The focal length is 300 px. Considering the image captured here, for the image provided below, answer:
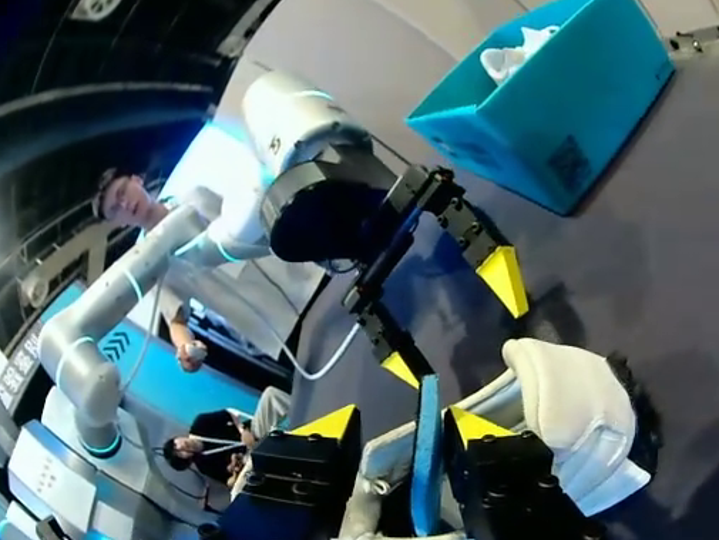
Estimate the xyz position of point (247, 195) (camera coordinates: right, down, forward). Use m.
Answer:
(-0.129, -0.085, 0.318)

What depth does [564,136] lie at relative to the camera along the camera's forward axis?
0.679 ft

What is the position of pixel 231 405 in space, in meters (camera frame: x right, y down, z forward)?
(-1.218, 1.190, 2.377)

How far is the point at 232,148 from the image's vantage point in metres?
1.640

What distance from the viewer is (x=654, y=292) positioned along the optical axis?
0.429 ft

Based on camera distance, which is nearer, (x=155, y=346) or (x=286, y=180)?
(x=286, y=180)

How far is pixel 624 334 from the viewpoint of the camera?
0.141 meters

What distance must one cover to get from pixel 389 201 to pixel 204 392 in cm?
278.0

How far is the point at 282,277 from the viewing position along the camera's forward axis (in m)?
1.032

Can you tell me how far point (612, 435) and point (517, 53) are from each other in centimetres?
48.0

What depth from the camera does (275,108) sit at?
264 mm

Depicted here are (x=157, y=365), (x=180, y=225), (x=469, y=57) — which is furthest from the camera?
(x=157, y=365)

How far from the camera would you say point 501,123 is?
206mm

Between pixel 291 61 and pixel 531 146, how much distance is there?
1742 mm

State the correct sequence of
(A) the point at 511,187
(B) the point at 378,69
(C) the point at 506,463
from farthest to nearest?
1. (B) the point at 378,69
2. (A) the point at 511,187
3. (C) the point at 506,463

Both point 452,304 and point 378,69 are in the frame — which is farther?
point 378,69

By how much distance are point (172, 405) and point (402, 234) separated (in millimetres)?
2663

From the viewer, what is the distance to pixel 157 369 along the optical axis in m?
2.137

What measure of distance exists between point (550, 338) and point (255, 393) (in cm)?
295.0

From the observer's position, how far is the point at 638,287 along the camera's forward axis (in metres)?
0.145

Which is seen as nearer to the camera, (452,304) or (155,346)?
(452,304)

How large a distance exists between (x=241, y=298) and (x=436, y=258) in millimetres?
759

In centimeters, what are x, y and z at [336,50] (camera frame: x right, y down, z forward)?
(-17.7, -122.9, 135.3)
